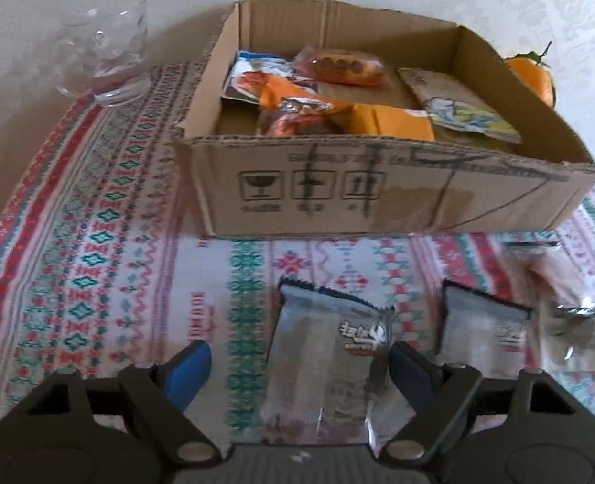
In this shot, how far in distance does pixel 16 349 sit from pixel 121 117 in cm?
22.3

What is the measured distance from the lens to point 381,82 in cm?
29.1

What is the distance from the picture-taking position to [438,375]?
0.093 metres

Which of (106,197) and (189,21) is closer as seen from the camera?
(106,197)

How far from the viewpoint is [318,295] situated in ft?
0.524

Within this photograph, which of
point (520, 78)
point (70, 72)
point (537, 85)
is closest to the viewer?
point (520, 78)

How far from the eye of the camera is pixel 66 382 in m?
0.076

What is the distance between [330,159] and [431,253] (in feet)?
0.300

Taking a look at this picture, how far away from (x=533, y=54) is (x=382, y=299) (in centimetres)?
33.8

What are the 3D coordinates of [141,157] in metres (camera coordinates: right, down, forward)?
(-0.119, -0.065, 0.245)

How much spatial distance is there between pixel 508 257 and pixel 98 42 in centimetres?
38.6

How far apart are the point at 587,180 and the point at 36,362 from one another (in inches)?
13.27

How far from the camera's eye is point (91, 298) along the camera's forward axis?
0.552 ft

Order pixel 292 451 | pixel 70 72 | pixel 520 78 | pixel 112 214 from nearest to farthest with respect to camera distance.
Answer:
pixel 292 451 → pixel 112 214 → pixel 520 78 → pixel 70 72

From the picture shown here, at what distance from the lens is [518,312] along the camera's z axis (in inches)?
6.53

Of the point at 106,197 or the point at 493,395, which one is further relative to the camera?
the point at 106,197

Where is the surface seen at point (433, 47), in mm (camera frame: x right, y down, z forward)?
(150, -218, 330)

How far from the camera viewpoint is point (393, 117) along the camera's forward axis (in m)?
0.198

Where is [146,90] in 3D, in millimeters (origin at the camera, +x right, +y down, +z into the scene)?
(-155, -157, 315)

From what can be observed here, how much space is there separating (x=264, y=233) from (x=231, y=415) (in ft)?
0.321

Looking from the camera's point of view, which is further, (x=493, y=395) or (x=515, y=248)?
(x=515, y=248)

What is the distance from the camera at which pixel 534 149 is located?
0.755 feet

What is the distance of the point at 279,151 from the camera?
0.491 feet
